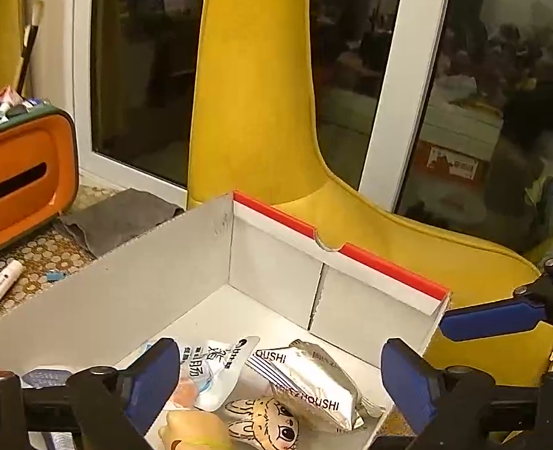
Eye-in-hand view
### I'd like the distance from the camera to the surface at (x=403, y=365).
12.1 cm.

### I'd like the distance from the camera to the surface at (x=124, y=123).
172.0 cm.

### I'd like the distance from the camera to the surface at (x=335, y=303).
38.6 cm.

